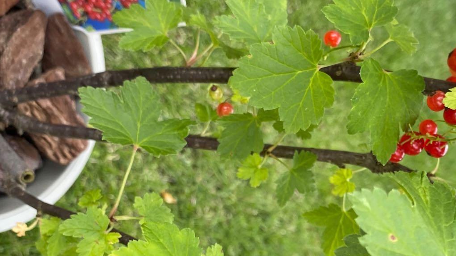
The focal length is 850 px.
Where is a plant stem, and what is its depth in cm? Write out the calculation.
Location: (123, 182)
Endpoints: (111, 217), (136, 145)
Apparent size = sqrt((136 - 111)^2 + (217 - 145)^2) = 76 px
Actual size: about 3.2 cm
Distance = focal length * actual size / apparent size = 850 * 3.2 / 76 = 35.8 cm
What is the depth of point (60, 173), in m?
0.434
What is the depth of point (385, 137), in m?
0.322
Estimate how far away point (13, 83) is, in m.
0.419
